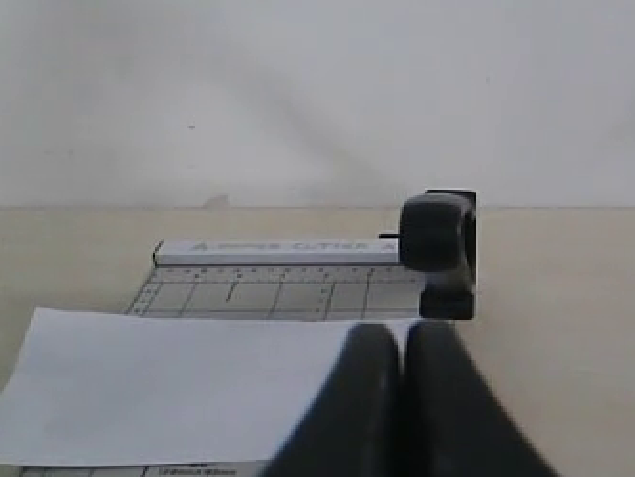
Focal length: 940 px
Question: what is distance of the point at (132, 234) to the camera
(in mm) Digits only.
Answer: 708

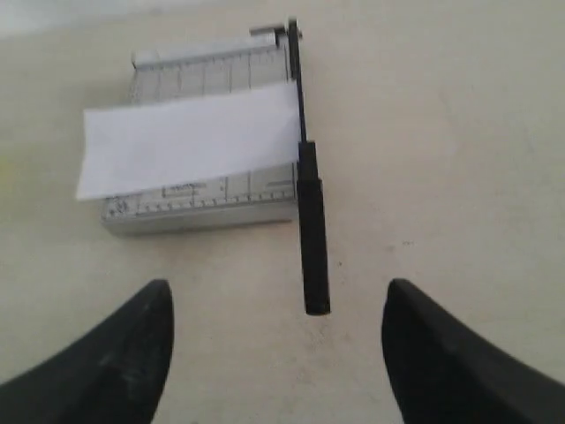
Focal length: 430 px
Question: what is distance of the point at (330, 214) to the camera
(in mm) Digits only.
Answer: 396

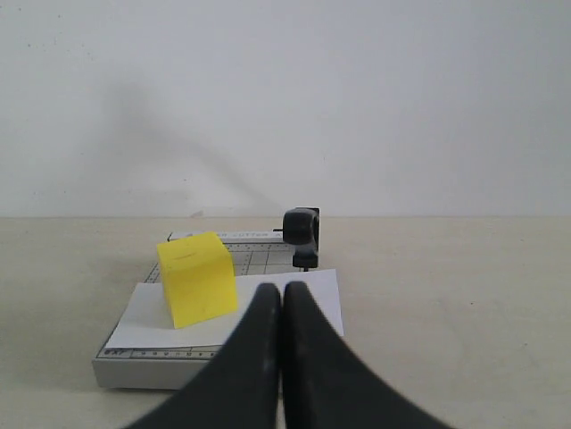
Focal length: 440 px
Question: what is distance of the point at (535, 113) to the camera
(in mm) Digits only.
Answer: 604

